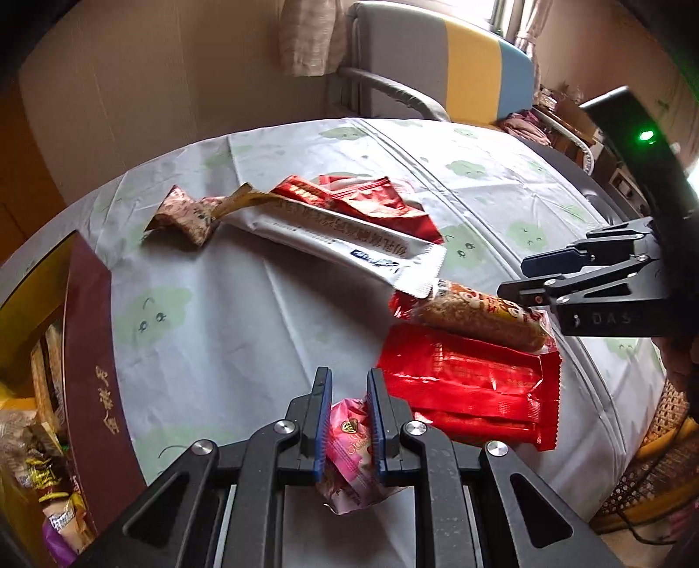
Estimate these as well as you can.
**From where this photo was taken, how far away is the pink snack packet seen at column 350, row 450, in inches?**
Estimated at 3 inches.

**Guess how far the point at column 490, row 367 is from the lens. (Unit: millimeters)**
About 126 millimeters from the camera.

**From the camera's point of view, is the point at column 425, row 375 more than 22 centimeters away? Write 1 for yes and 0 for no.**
0

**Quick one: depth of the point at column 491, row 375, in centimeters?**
The depth is 12 centimeters.

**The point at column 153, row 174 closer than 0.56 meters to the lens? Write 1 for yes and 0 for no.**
1

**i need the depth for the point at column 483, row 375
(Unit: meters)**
0.12 meters from the camera.

